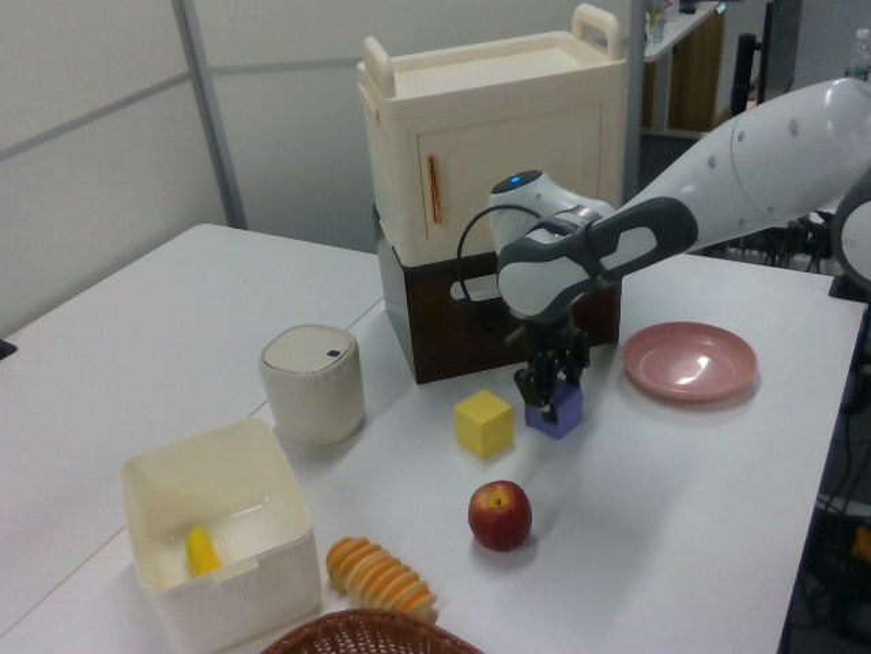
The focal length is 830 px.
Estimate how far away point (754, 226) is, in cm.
77.4
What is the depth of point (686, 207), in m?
0.776
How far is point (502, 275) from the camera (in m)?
0.927
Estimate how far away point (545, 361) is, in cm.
111.4
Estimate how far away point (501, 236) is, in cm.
102.1
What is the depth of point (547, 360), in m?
1.117
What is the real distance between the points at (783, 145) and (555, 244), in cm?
25.1
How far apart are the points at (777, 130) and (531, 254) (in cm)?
28.1
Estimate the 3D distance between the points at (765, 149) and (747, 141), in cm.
2.0
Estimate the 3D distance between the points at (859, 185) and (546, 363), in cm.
53.4
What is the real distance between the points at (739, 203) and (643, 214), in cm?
8.7
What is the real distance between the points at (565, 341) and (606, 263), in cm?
26.7
